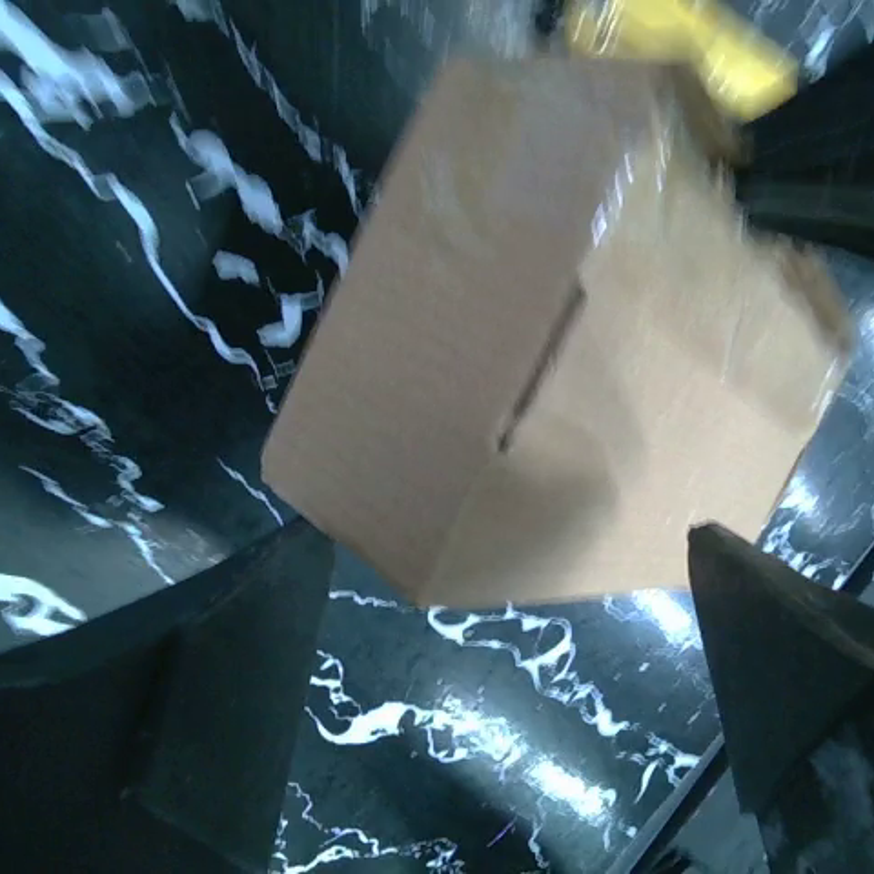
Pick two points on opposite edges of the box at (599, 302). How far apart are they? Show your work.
Real size ≈ 9.8 cm
Endpoints: (456, 604), (702, 86)
Apparent size = √((702 - 456)² + (604 - 86)²) = 573 px
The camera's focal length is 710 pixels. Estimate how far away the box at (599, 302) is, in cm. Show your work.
Depth = focal length × real size / apparent size = 710 × 9.8 / 573 = 12.1 cm
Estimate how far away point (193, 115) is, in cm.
18.9
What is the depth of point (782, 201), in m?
0.136
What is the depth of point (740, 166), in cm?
14.2
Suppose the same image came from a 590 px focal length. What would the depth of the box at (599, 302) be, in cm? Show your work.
Depth = focal length × real size / apparent size = 590 × 9.8 / 573 = 10.1 cm
